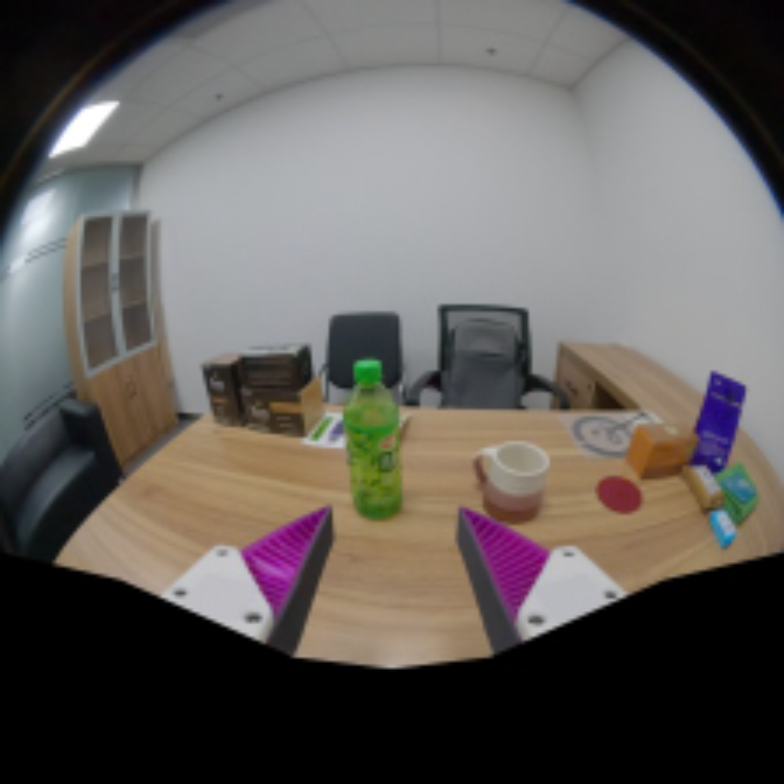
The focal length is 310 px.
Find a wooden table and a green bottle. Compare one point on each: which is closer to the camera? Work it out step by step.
Wooden table: pixel (393, 596), depth ≈ 31.0 cm
Green bottle: pixel (372, 439), depth ≈ 38.6 cm
Compare the depths: 31.0 < 38.6
Closer: wooden table
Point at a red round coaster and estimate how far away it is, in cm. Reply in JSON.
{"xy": [621, 498], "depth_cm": 40.0}
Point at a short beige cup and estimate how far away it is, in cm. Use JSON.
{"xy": [516, 474], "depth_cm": 37.6}
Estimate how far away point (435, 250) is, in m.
1.601
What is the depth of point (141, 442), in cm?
192.4
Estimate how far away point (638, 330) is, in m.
1.203
